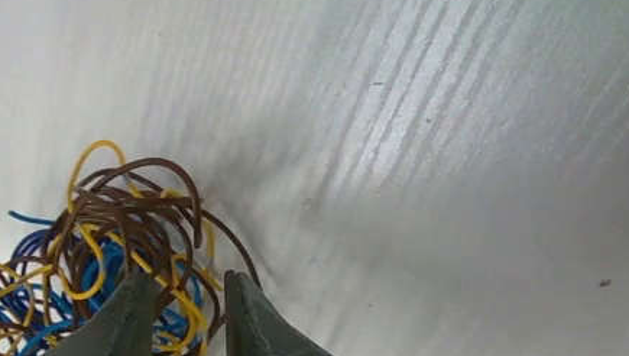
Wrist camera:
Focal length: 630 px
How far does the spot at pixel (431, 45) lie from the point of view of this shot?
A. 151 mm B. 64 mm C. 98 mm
A.
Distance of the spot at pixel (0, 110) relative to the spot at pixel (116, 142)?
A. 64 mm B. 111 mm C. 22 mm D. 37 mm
A.
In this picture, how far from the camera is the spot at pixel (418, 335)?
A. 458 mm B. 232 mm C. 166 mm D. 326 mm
C.
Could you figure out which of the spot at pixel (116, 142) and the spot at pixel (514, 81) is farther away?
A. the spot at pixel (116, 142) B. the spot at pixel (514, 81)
A.
